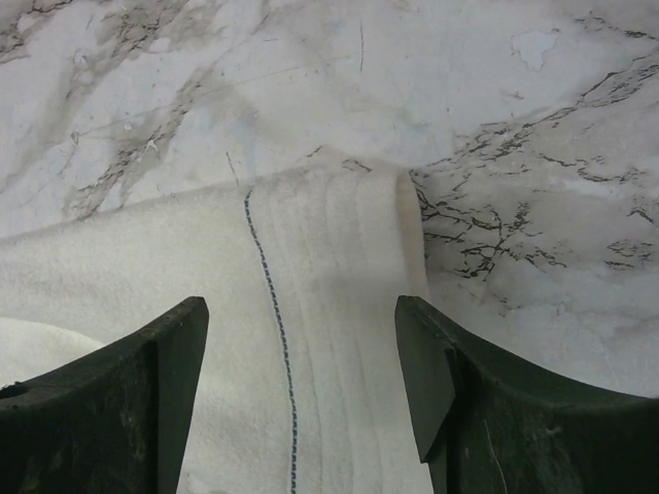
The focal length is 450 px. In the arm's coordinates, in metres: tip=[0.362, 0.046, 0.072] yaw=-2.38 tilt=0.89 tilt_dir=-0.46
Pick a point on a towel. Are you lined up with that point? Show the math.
Towel: at (292, 247)
Spot straight below the gripper: (350, 285)
Offset right in the picture ≈ -0.027 m
Offset up in the picture ≈ 0.016 m
Picture right, in the arm's axes = (cos(yaw), sin(yaw)) = (cos(-2.38), sin(-2.38)) = (-0.724, -0.690)
Picture up, in the arm's axes = (-sin(yaw), cos(yaw)) = (0.690, -0.724)
Move = offset right × picture right + offset up × picture up = -0.027 × (-0.724, -0.690) + 0.016 × (0.690, -0.724) = (0.031, 0.007) m
Target = tip + move = (0.362, 0.046) + (0.031, 0.007) = (0.393, 0.053) m
Length of the move = √(0.031² + 0.007²) = 0.032 m
Lined up (within 0.02 m)? 0.032 ≥ 0.02, so no
